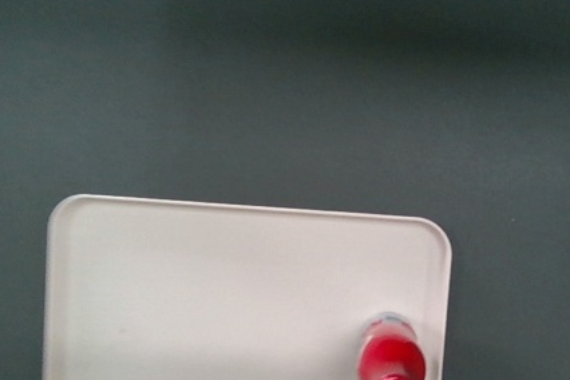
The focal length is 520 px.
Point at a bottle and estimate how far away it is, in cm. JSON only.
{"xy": [391, 367], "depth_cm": 33.3}
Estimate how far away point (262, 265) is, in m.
0.487
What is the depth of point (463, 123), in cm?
47.7
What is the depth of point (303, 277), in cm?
48.6
